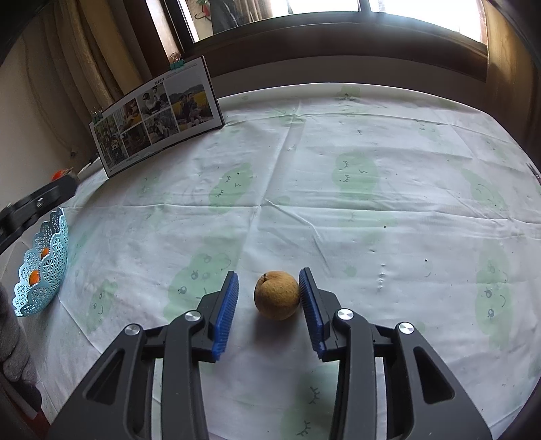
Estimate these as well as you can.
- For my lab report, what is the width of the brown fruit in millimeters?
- ~25mm.
